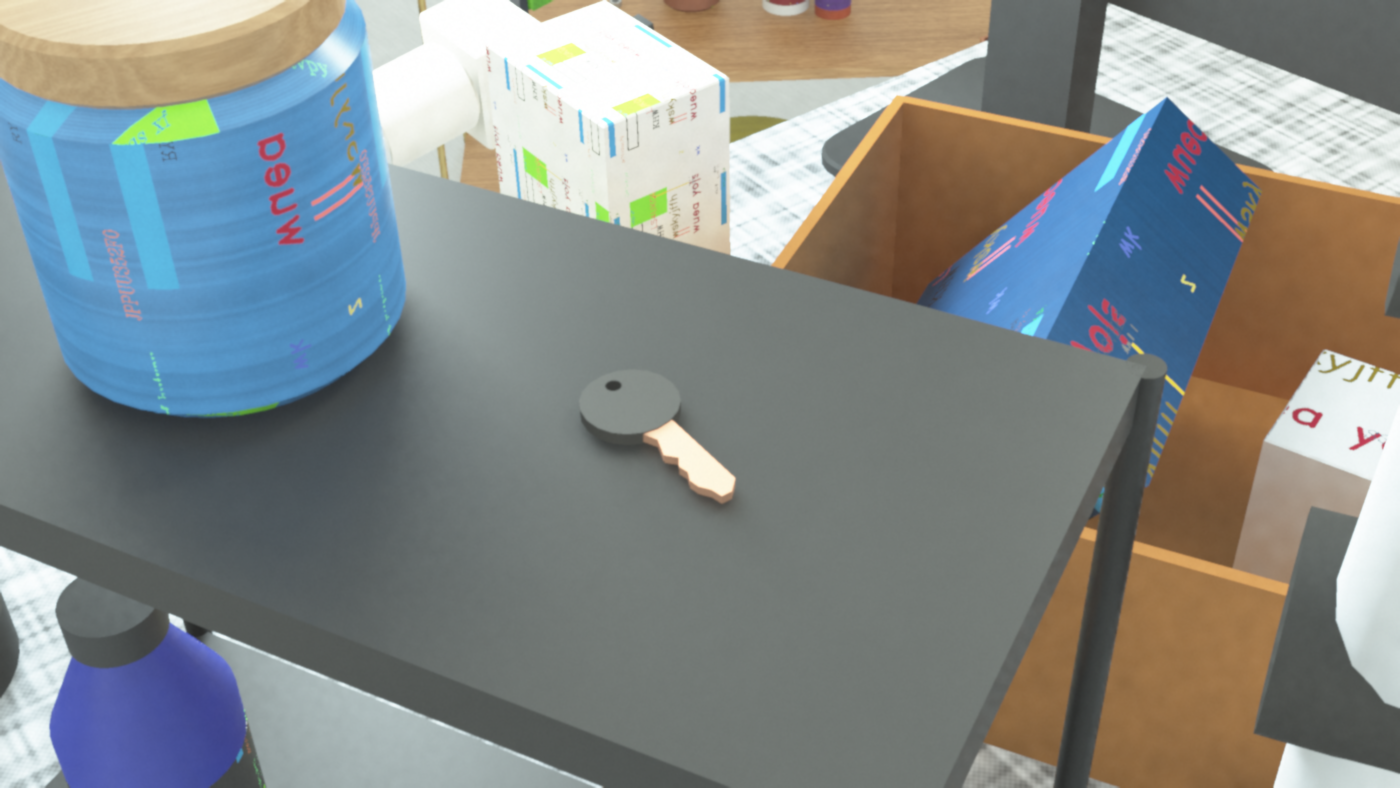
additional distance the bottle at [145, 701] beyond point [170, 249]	136mm
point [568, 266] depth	463mm
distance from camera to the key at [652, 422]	407mm
